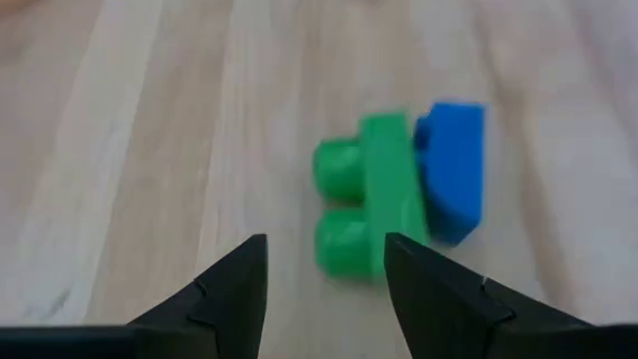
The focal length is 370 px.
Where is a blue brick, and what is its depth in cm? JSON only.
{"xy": [454, 168], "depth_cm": 13.0}
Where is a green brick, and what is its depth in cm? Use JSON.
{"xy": [369, 195], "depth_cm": 13.2}
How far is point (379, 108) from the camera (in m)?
0.184
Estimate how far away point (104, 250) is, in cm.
17.8
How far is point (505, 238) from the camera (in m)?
0.152
